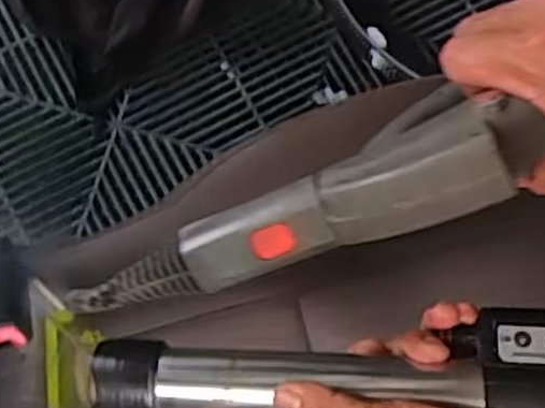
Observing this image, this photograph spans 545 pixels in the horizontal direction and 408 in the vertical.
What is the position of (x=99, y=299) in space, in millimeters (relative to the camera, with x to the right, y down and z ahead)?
(-92, 50, 415)

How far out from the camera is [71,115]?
0.841 m

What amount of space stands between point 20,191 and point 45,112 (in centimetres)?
9.1

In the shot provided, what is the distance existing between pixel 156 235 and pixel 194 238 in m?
0.140

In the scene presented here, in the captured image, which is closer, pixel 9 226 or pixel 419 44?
pixel 9 226

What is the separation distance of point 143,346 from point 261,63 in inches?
19.06

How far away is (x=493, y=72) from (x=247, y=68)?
546mm

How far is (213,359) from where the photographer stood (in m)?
0.442

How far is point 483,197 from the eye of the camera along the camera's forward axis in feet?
1.081

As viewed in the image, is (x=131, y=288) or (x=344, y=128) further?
(x=344, y=128)

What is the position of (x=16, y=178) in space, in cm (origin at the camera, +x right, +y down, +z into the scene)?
(-27.2, -2.7, 82.6)

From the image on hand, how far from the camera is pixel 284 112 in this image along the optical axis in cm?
85.9

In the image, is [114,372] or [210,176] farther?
[210,176]

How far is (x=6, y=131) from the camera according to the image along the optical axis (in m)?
0.836

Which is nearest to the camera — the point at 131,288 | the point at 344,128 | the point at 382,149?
the point at 382,149

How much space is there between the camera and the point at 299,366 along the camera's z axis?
0.434m

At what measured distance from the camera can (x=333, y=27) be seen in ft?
2.913

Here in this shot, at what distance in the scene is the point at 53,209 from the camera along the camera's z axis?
82.1 cm

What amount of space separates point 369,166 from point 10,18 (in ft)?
2.104

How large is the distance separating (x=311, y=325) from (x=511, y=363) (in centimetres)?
16.2

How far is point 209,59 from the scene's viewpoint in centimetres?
87.0

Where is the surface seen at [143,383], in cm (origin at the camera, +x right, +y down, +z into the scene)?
(-7.3, 10.1, 44.2)

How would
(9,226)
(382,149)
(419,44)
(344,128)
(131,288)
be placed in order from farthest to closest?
(419,44)
(9,226)
(344,128)
(131,288)
(382,149)
